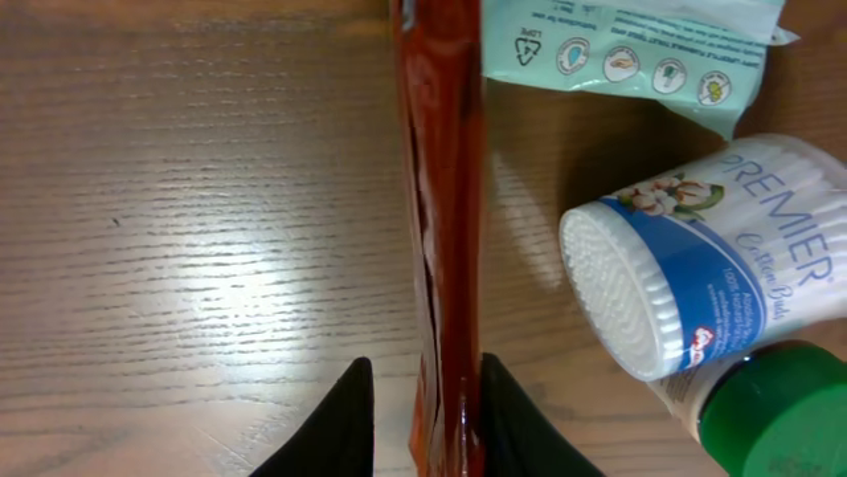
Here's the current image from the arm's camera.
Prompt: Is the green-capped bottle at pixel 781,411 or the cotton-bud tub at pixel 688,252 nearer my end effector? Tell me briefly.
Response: the cotton-bud tub

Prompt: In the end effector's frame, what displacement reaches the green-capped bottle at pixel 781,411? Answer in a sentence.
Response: Move the gripper 13.6 cm to the right, 5.5 cm down and 4.7 cm forward.

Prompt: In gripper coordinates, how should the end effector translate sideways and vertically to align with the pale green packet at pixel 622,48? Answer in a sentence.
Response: To center the pale green packet at pixel 622,48 on the tool axis, the gripper moves 7.2 cm to the right and 6.9 cm up.

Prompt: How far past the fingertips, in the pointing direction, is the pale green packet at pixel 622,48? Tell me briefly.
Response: Roughly 9.5 cm ahead of the tips.

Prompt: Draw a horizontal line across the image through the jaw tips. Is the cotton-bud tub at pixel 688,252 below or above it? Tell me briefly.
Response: The cotton-bud tub at pixel 688,252 appears above the jaw tips in the image.

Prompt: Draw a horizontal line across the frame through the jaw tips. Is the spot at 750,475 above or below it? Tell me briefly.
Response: In the frame, the spot at 750,475 is below the jaw tips.

